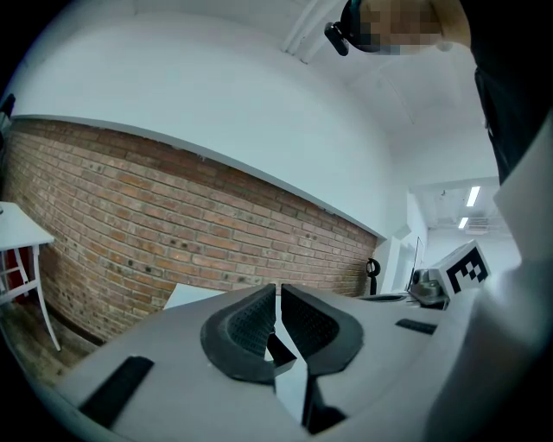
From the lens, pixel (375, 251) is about 142.6 centimeters away.
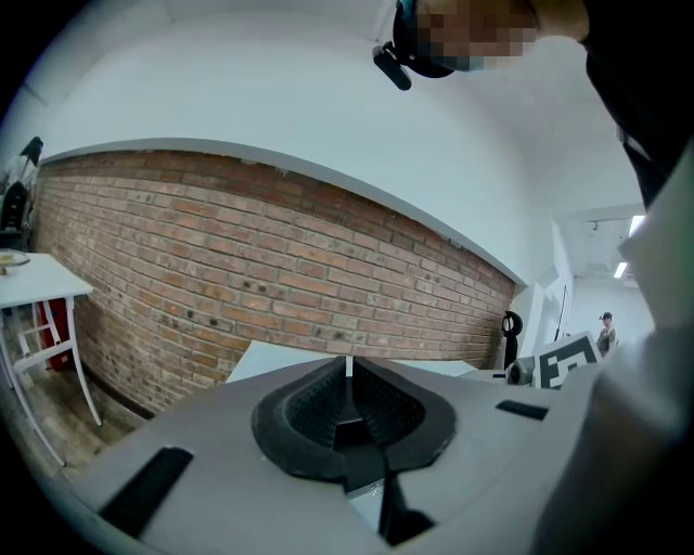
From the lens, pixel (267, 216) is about 56.2 centimeters away.
